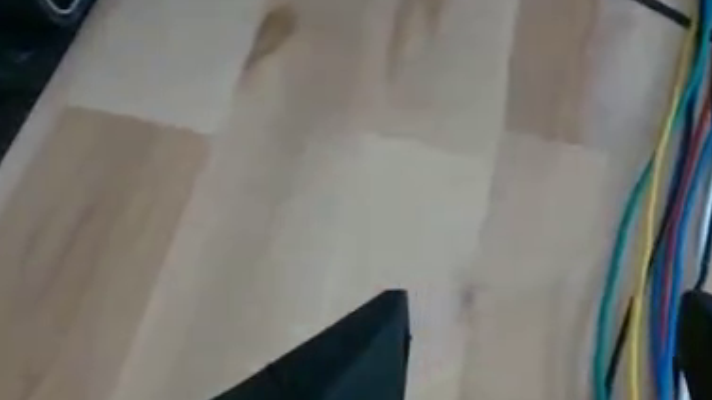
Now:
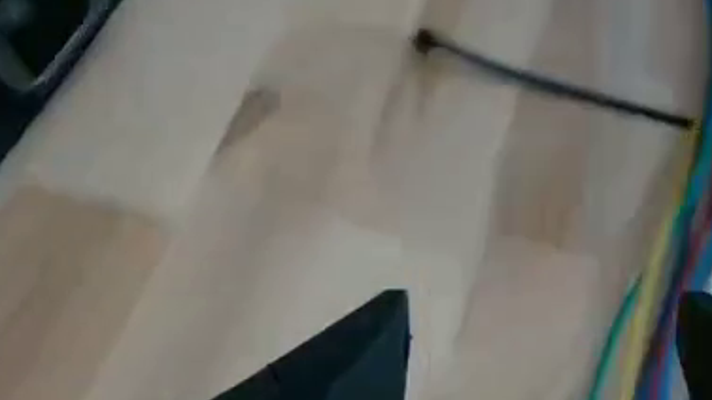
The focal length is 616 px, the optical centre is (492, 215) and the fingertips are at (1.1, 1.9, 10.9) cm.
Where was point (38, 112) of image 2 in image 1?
[73, 39]
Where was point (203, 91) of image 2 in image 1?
[222, 15]
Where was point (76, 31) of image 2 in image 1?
out of view
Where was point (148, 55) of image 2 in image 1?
out of view
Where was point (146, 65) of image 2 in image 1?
out of view
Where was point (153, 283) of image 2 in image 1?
[199, 194]
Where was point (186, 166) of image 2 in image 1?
[214, 86]
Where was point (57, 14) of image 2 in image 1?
out of view
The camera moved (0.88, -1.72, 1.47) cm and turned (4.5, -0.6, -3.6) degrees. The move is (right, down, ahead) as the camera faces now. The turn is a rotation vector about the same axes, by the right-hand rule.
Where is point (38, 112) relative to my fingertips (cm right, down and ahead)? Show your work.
In image 1: (73, 39)
Lens distortion: small
With the camera's turn undone = (73, 39) rotated by (-4.5, 0.6, 3.6) degrees = (101, 66)
Disparity in x = 101 − 38 = 63 px
Pixels from centre = 101 − 492 = -391 px
Depth = (focal length × move right − pixels from centre × move ahead) / disparity = (616 × 0.88 − (-391) × 1.47) / 63 = (542.08 − (-574.77)) / 63 = 1116.85 / 63 = 17.7 cm
Right of the camera ≈ -13.2 cm
Down from the camera ≈ -3.0 cm
From the fingertips = (right, down, depth) − fingertips = (-13.2, -3.0, 17.7) − (1.1, 1.9, 10.9) = (-14.3, -4.9, 6.8) cm
Between the fingers? no
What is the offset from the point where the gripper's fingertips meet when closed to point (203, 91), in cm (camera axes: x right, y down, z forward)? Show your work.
In image 1: (222, 15)
Lens distortion: small
With the camera's turn undone = (222, 15) rotated by (-4.5, 0.6, 3.6) degrees = (247, 52)
Disparity in x = 247 − 203 = 44 px
Pixels from centre = 247 − 492 = -245 px
Depth = (focal length × move right − pixels from centre × move ahead) / disparity = (616 × 0.88 − (-245) × 1.47) / 44 = (542.08 − (-360.15)) / 44 = 902.23 / 44 = 20.5 cm
Right of the camera = (x − centre x) × depth / focal length = (203 − 492) × 20.5 / 616 = -9.6 cm
Down from the camera = (y − centre y) × depth / focal length = (91 − 215) × 20.5 / 616 = -4.1 cm
From the fingertips = (right, down, depth) − fingertips = (-9.6, -4.1, 20.5) − (1.1, 1.9, 10.9) = (-10.7, -6.0, 9.6) cm
Between the fingers? no
